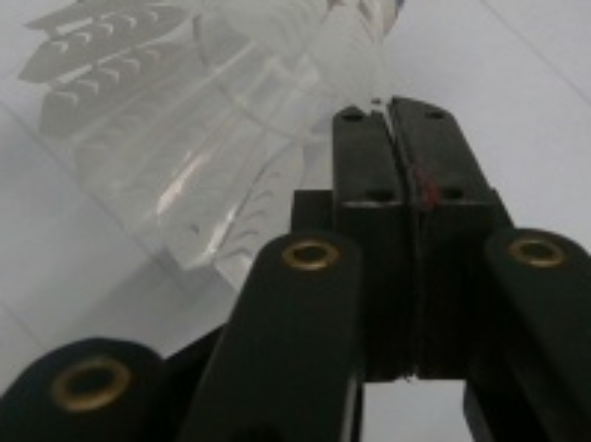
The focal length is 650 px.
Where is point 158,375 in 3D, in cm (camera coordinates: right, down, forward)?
(-1.3, 1.5, 6.5)

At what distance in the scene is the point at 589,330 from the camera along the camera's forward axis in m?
0.064

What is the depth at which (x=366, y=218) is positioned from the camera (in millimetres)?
88

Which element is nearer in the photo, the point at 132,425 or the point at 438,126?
the point at 132,425

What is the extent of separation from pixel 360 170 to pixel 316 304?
33mm

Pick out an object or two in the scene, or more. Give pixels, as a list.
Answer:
- shuttlecock (230, 63)

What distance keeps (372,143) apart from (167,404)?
2.40 inches

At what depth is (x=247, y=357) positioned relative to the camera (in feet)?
0.210

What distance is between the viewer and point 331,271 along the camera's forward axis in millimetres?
78

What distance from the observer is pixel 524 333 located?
6.7 centimetres

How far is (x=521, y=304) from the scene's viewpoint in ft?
0.226

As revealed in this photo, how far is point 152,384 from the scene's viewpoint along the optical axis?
64 mm

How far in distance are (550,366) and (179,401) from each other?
0.125 feet

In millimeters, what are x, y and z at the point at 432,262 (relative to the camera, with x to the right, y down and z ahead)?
(19, 6, 88)

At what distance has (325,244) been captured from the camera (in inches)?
3.25
